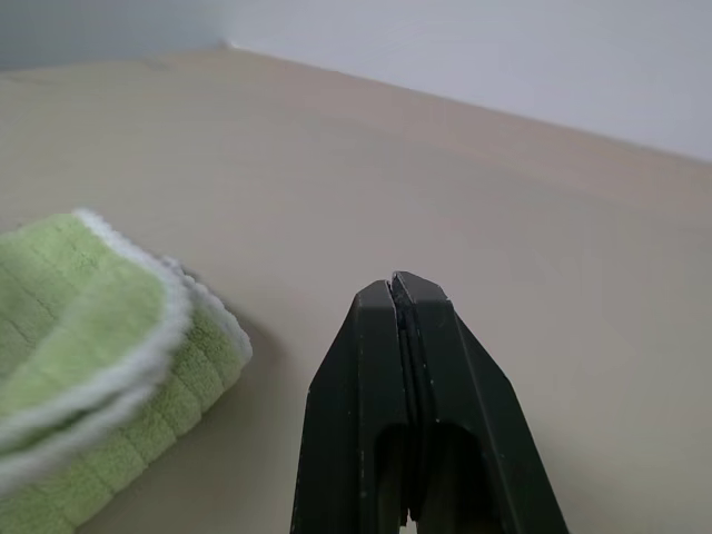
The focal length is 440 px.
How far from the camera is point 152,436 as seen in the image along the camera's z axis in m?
0.141

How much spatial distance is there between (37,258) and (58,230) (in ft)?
0.053

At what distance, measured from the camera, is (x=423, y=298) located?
76mm

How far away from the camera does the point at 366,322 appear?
73mm

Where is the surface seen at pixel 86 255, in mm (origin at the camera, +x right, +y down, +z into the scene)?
(-117, -5, 194)

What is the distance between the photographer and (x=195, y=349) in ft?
0.485

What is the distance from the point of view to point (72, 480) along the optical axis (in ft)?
0.415

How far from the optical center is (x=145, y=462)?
14.3 centimetres

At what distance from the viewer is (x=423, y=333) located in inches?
2.70

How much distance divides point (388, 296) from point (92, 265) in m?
0.161

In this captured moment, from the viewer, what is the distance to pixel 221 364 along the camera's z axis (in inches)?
6.19

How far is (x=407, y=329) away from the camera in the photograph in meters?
0.072

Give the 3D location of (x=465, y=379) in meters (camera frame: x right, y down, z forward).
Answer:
(0.017, 0.016, 0.062)

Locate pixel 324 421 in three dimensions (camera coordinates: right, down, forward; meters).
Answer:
(-0.003, 0.021, 0.061)

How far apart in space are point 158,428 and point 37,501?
1.39 inches
